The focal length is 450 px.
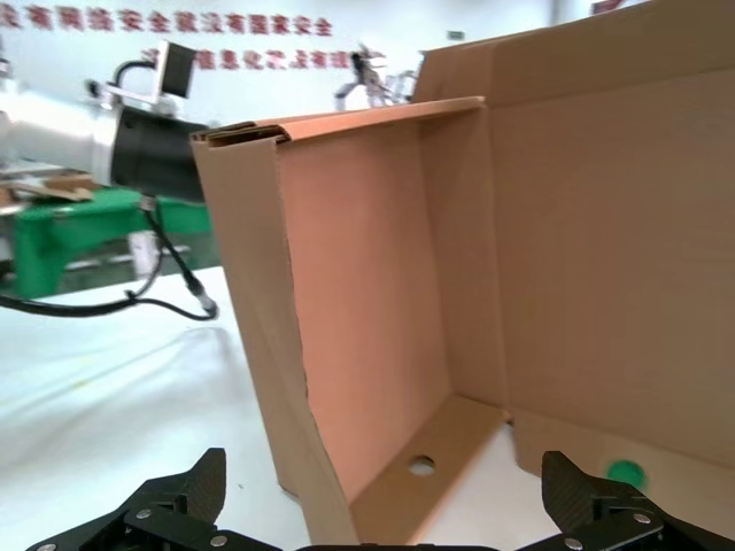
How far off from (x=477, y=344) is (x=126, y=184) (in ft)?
1.088

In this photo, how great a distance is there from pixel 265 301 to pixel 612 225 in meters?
0.226

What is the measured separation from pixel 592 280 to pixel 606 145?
0.292ft

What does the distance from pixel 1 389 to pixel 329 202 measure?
41.0 centimetres

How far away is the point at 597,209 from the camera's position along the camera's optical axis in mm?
292

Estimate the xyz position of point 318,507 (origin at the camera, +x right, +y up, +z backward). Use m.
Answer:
(-0.027, -0.124, -0.240)

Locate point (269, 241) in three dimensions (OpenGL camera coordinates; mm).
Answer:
(-42, 15, -189)

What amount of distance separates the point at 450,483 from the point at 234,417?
0.197 meters

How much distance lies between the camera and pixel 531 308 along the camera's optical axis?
1.107 feet

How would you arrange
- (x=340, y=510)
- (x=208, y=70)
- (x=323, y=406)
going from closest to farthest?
(x=340, y=510) → (x=323, y=406) → (x=208, y=70)

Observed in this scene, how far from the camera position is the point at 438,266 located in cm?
37.3

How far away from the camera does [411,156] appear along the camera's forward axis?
0.342 m

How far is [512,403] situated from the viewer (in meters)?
0.368

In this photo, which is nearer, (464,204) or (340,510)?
(340,510)

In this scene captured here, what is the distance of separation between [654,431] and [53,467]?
0.445 m

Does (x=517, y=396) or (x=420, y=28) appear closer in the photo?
(x=517, y=396)

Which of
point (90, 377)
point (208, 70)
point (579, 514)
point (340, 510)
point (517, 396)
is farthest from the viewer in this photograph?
point (208, 70)

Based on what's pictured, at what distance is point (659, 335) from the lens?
0.291 metres

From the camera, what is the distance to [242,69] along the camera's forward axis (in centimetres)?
394.3

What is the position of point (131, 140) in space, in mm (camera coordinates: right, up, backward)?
(-201, 116, -376)

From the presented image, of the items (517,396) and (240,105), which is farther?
(240,105)

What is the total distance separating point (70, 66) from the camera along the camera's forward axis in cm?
345.0

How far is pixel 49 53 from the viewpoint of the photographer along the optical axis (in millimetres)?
3367
